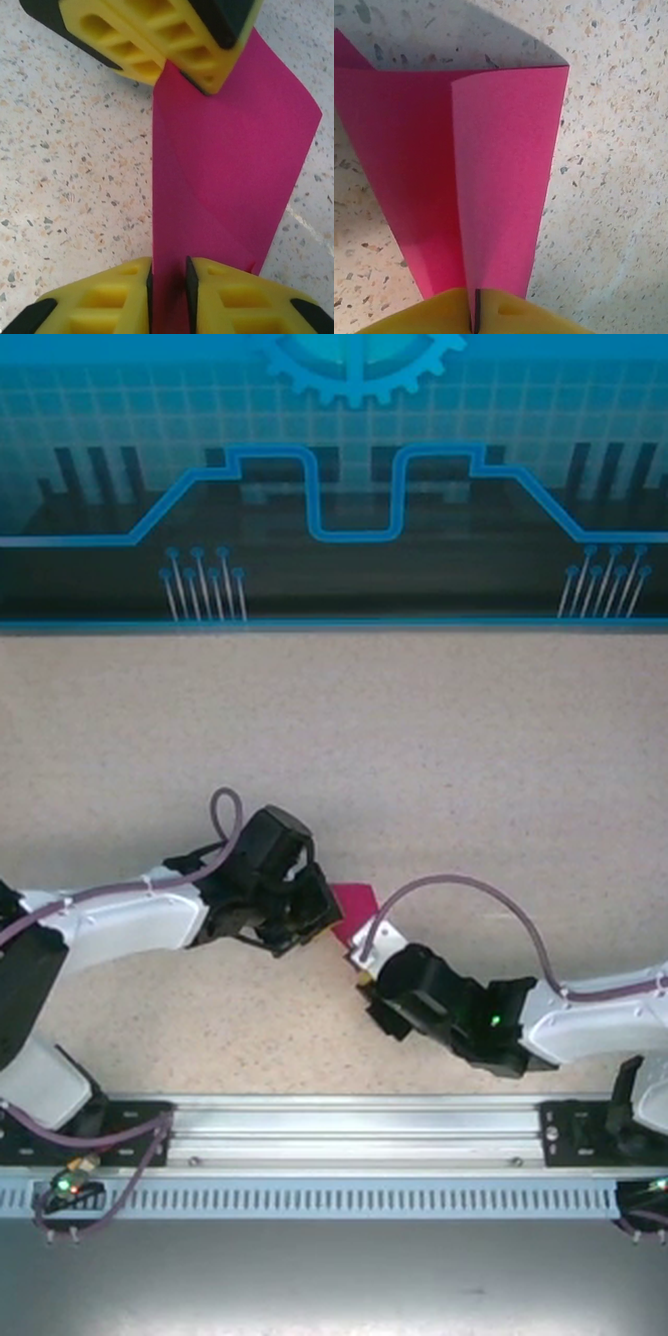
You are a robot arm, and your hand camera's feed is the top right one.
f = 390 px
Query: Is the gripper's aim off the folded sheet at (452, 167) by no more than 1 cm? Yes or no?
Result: No.
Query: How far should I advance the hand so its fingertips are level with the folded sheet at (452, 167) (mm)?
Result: The forward distance from the fingertips along the gripper's axis to the folded sheet at (452, 167) is 23 mm.
